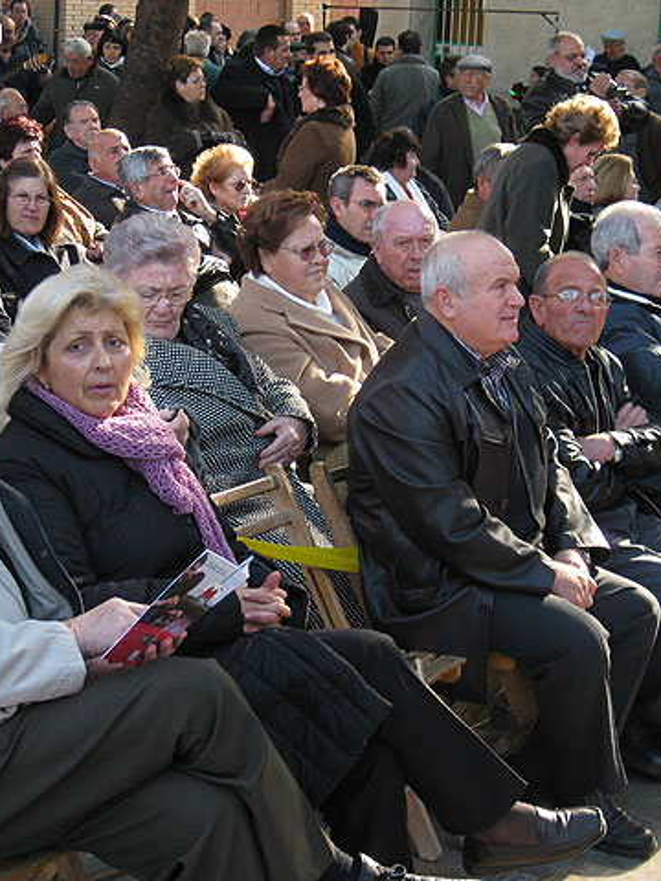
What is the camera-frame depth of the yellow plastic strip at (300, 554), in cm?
409.8
